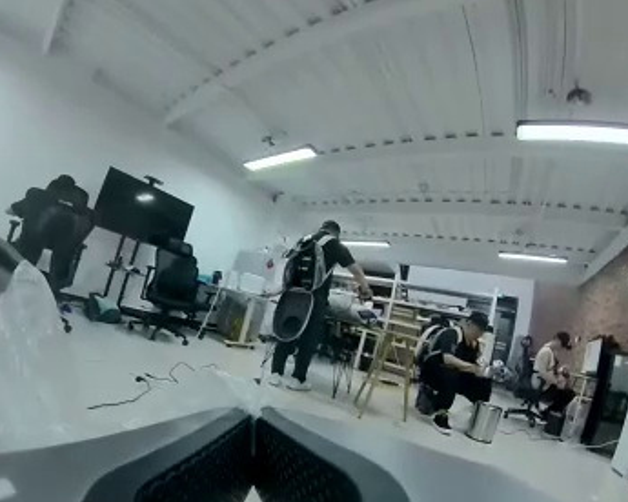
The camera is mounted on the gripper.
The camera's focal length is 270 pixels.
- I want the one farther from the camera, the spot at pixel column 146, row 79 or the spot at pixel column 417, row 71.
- the spot at pixel column 146, row 79
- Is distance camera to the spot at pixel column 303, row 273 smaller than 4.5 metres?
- yes
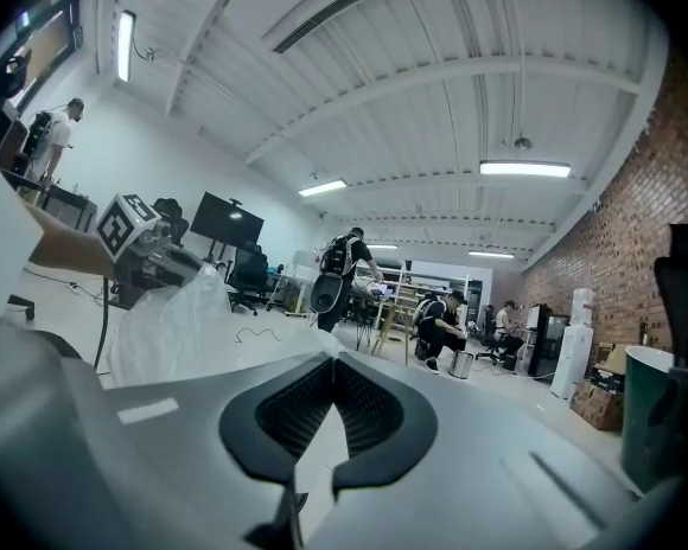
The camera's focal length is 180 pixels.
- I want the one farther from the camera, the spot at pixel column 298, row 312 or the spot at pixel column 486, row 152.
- the spot at pixel column 298, row 312
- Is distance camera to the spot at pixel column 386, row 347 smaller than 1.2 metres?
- no
